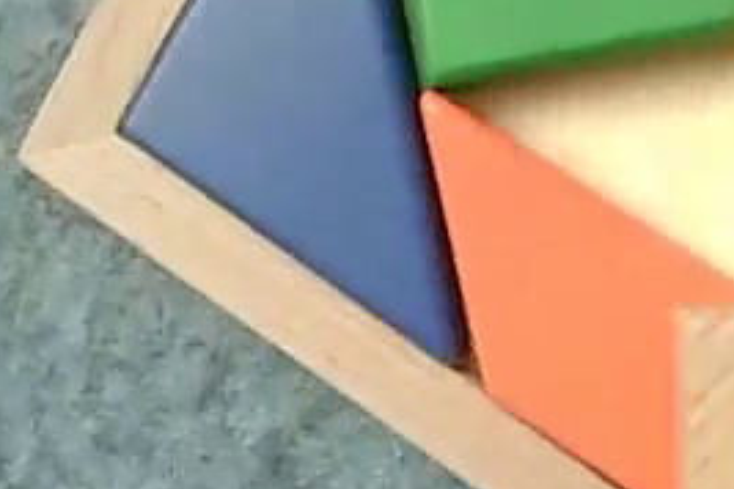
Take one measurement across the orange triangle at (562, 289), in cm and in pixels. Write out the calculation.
Real size ≈ 2.5 cm
Edges: (494, 396), (617, 204)
Apparent size = √((617 − 494)² + (396 − 204)²) = 228 px
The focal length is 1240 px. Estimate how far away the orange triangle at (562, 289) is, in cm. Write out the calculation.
Distance = focal length × real size ÷ apparent size = 1240 × 2.5 ÷ 228 = 13.6 cm
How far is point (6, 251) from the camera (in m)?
0.16
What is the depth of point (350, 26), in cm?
13.6
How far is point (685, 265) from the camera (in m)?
0.13
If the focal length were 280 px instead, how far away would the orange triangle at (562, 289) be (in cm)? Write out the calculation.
Distance = focal length × real size ÷ apparent size = 280 × 2.5 ÷ 228 = 3.1 cm
